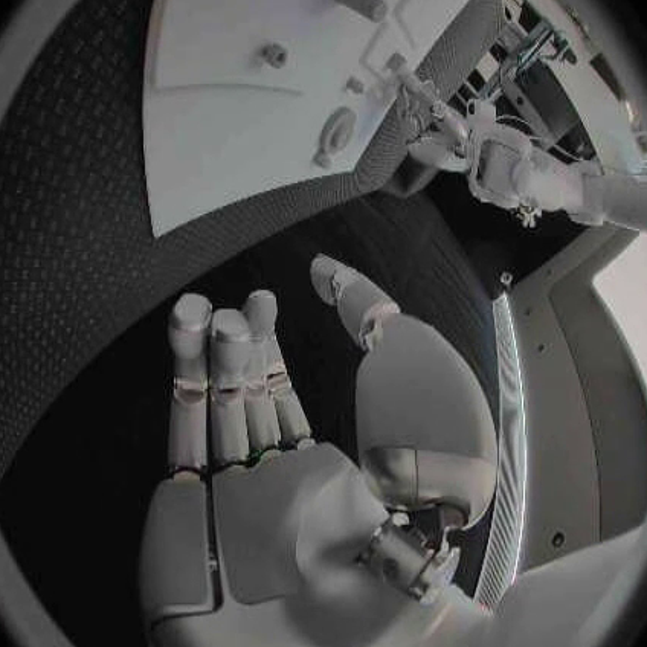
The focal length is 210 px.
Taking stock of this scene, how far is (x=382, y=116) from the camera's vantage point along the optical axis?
0.987 ft

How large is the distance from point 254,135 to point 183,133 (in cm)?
7.1

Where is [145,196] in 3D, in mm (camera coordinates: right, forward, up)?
(-143, 117, 84)

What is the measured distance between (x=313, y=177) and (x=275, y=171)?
9.8 cm

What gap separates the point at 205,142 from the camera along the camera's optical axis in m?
0.123

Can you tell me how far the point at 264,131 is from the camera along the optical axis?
162mm

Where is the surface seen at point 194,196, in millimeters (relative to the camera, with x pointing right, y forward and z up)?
(-119, 155, 96)

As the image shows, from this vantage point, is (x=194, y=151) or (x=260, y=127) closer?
(x=194, y=151)

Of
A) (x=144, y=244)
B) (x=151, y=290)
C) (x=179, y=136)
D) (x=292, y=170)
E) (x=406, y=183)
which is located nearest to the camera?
(x=179, y=136)

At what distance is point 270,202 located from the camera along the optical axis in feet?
0.882

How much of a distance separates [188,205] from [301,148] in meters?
0.149

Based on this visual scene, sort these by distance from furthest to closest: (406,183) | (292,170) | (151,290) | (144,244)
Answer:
(406,183)
(292,170)
(151,290)
(144,244)

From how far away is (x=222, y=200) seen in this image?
190 mm

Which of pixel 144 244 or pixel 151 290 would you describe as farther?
pixel 151 290

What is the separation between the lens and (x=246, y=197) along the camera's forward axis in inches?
8.74

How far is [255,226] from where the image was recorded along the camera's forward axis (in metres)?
0.282

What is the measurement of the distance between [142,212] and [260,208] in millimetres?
160

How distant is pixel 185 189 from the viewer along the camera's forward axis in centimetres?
14.1

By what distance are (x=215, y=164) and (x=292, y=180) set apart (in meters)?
0.136

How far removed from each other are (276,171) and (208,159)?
0.104 m

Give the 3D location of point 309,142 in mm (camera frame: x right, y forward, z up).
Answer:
(-17, 225, 185)

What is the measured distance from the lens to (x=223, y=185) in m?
0.176
